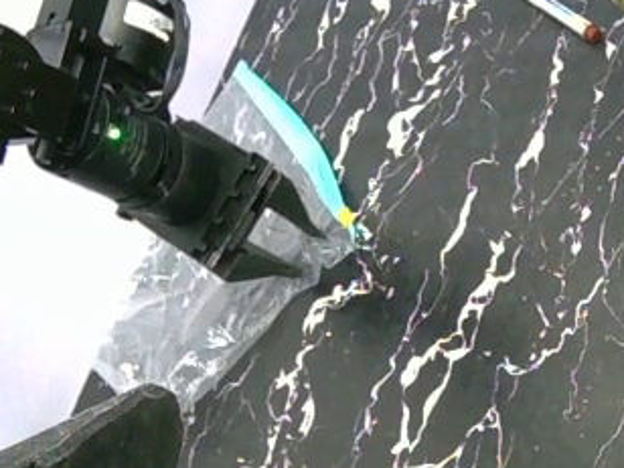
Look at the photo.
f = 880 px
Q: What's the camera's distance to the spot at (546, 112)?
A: About 55.8 cm from the camera.
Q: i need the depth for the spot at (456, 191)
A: I'd estimate 58.2 cm.
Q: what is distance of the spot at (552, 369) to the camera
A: Around 47.5 cm.
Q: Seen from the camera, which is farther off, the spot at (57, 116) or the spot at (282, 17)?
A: The spot at (282, 17) sits farther back.
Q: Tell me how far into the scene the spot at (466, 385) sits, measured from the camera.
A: It's about 51.1 cm away.
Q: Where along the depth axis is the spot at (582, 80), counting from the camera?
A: Depth: 54.7 cm.
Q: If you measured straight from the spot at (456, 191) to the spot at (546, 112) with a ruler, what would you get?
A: Somewhere around 7.8 cm.
